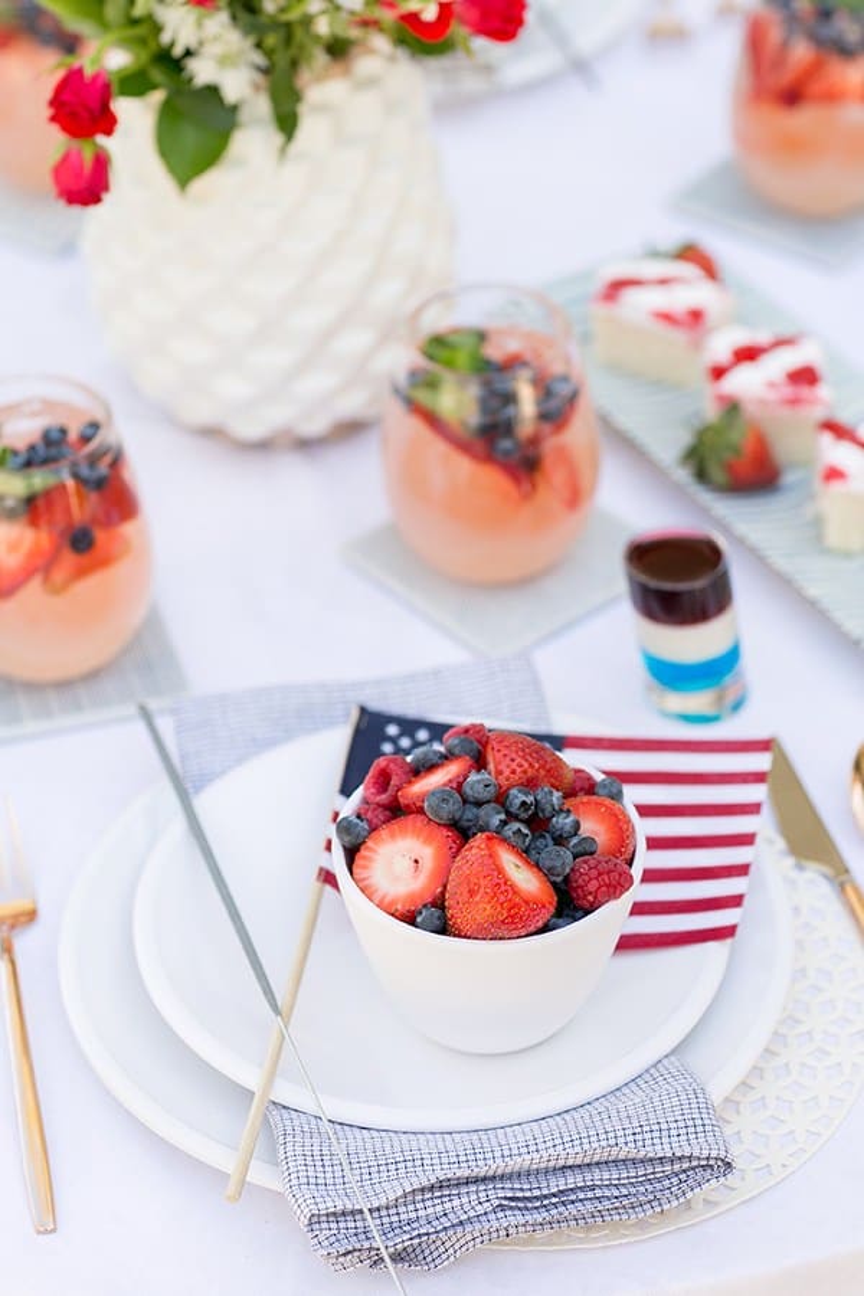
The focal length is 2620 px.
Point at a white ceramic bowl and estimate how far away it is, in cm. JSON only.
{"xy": [486, 968], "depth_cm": 91.2}
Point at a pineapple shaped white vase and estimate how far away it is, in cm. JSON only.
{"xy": [277, 258], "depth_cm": 126.1}
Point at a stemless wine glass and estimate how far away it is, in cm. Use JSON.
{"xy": [490, 437], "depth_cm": 118.3}
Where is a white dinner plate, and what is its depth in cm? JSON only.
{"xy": [221, 1103], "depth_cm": 94.4}
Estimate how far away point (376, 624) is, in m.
1.233
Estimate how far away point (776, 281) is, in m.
1.475
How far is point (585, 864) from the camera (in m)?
0.918
